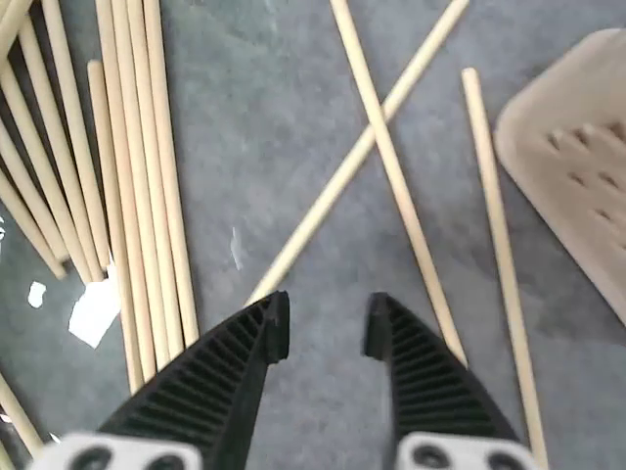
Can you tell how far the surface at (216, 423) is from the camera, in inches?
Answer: About 3 inches
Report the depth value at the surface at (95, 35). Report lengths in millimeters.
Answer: About 170 millimeters
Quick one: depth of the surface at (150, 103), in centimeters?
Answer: About 17 centimeters
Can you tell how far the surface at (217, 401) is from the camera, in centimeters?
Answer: About 9 centimeters
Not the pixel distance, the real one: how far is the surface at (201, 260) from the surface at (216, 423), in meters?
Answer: About 0.11 meters
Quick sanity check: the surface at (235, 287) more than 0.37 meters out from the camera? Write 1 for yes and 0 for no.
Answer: 0
